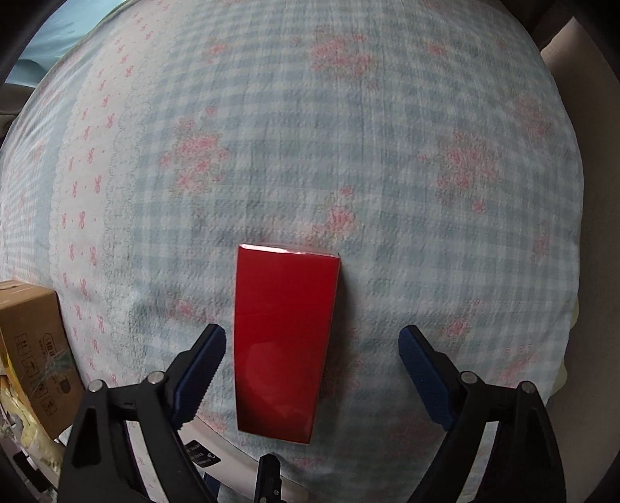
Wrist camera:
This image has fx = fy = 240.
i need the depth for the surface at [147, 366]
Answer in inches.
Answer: The surface at [147, 366] sits about 5.8 in away.
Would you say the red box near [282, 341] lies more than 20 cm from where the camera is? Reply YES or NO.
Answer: NO
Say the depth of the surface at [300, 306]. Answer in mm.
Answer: It's about 107 mm away.
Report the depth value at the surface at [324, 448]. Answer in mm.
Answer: 141 mm, roughly.
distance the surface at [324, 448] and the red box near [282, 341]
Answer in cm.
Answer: About 11.6 cm.
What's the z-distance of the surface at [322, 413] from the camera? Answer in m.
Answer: Its depth is about 0.139 m.
